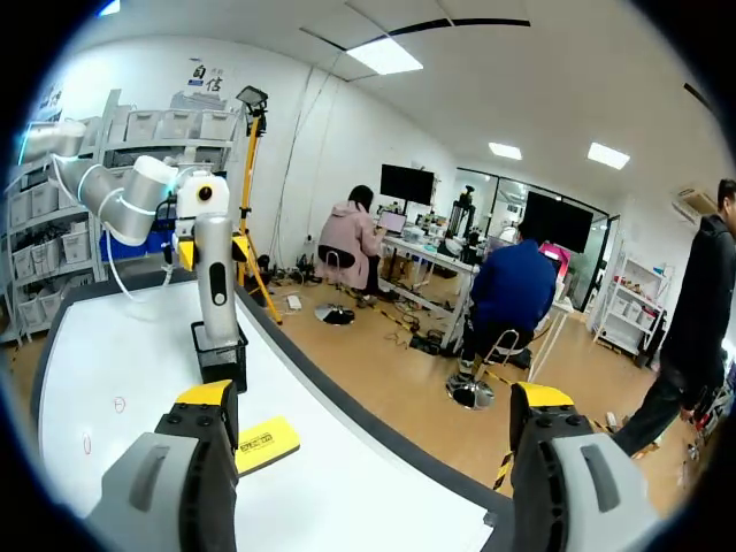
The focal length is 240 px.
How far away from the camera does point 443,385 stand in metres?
1.531

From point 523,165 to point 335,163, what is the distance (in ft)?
13.206

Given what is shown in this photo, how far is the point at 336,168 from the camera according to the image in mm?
2935

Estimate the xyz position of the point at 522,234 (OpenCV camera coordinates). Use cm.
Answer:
(90.9, -29.2, 126.5)

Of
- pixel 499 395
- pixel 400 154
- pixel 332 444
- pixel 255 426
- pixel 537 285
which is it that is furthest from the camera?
pixel 400 154

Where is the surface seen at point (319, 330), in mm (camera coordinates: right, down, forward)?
(-448, 399, 1919)

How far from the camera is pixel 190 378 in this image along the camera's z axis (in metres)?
0.295

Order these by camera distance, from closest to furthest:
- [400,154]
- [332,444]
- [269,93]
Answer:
[332,444]
[269,93]
[400,154]

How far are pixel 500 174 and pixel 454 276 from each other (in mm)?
2961

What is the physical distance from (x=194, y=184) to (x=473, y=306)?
1506 mm

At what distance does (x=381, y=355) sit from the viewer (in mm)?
1757

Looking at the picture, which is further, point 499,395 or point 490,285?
point 499,395

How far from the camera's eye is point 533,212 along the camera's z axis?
1649mm

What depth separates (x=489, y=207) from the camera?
513.9cm

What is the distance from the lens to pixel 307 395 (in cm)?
35.0

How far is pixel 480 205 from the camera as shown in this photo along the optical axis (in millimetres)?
5259

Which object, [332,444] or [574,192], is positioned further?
[574,192]

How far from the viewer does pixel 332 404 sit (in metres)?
0.344

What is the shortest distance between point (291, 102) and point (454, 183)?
4550 millimetres

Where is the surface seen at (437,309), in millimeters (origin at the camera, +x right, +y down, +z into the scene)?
(598, 266, 2223)

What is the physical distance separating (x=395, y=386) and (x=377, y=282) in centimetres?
113.9

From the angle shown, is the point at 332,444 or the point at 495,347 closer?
the point at 332,444

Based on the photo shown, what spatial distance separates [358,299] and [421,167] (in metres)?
3.175
